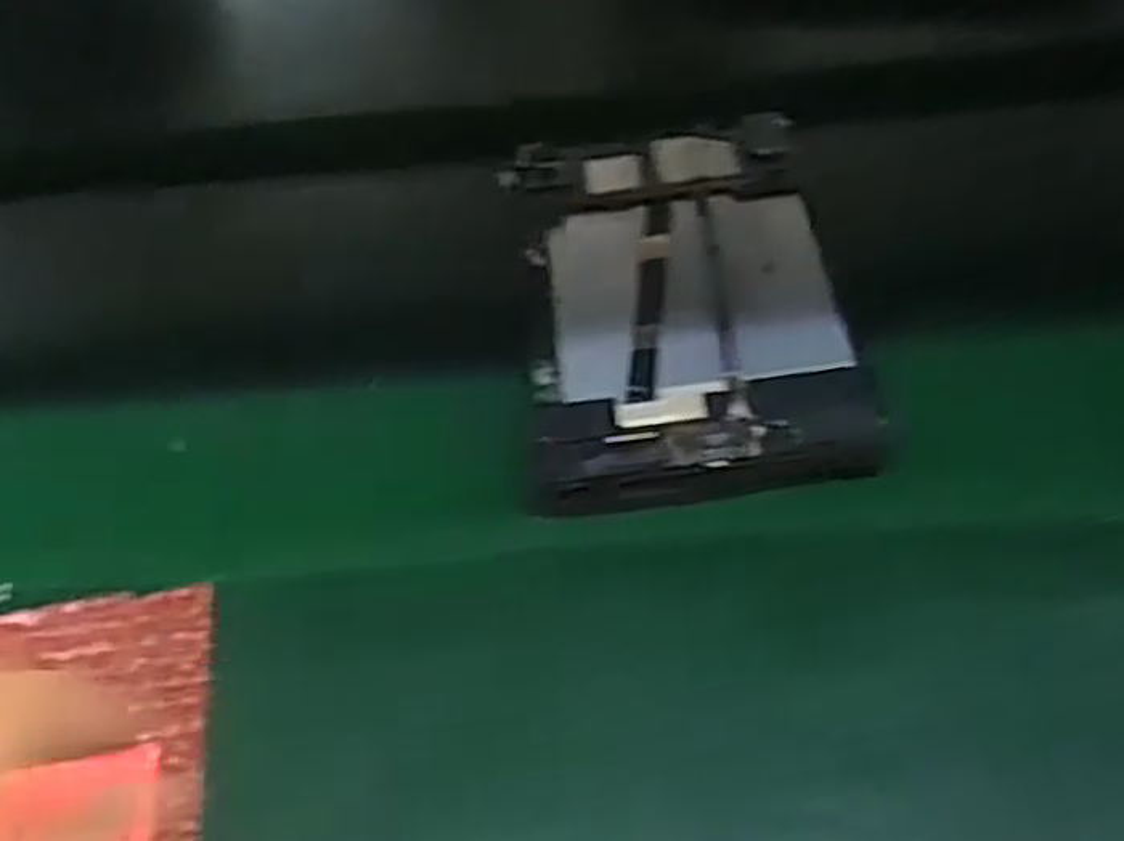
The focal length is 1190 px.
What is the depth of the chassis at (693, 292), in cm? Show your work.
Edge pixels: (668, 132), (715, 498)
Real span ≈ 17.8 cm
Span in pixels = √((715 − 668)² + (498 − 132)²) = 369 px
Distance = focal length × real span / span in pixels = 1190 × 17.8 / 369 = 57.4 cm
